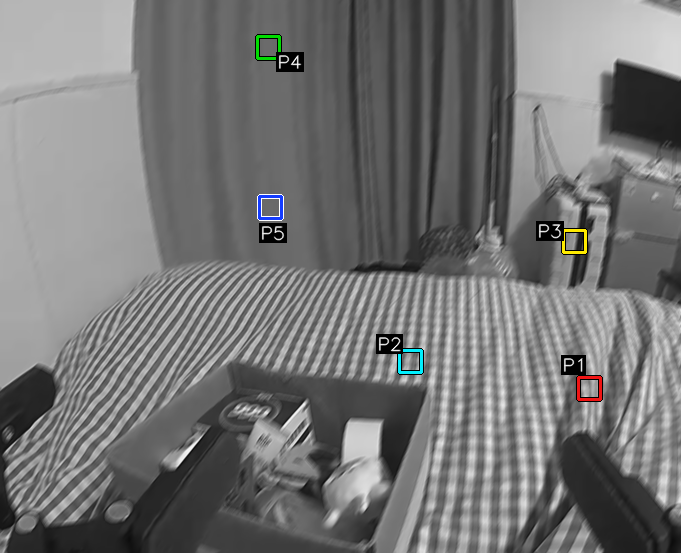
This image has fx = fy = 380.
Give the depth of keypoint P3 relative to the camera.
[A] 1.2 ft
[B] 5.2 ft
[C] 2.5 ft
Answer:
[B] 5.2 ft
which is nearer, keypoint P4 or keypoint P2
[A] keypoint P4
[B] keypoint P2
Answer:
[B] keypoint P2
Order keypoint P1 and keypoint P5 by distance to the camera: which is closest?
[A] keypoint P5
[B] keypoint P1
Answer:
[B] keypoint P1
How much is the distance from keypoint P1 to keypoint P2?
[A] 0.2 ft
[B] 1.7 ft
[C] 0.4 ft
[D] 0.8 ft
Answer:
[D] 0.8 ft
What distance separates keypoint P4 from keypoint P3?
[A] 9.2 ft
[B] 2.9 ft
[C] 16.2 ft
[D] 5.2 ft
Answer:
[D] 5.2 ft
